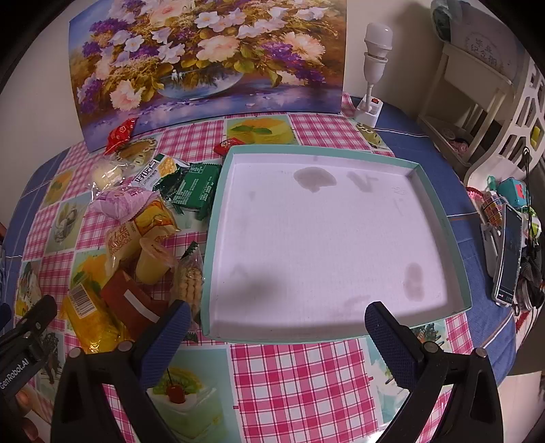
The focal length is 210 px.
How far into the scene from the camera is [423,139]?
0.364 m

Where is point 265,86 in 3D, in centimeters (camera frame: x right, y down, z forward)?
(-2.0, -29.1, 31.8)

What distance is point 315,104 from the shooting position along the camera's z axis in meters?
0.354

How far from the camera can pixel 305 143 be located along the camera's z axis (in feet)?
1.016

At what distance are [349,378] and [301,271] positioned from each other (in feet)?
0.390

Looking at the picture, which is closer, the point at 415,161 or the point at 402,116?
the point at 415,161

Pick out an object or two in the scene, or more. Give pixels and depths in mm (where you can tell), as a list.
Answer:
- phone [509,252]
- jelly cup [153,261]: 172 mm

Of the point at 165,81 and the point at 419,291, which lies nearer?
the point at 419,291

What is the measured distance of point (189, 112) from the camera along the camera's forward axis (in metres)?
0.331

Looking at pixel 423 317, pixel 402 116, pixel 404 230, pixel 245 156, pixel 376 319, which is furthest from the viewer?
pixel 402 116

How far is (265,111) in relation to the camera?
35.8cm

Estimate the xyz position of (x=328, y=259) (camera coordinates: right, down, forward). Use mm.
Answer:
(54, 20, 214)

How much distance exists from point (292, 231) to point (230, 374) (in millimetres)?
160

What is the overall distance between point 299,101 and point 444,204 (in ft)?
1.092

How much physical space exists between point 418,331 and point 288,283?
0.160 meters

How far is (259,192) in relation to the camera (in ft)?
0.834

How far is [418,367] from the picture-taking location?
2.10 inches

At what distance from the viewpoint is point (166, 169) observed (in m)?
0.242
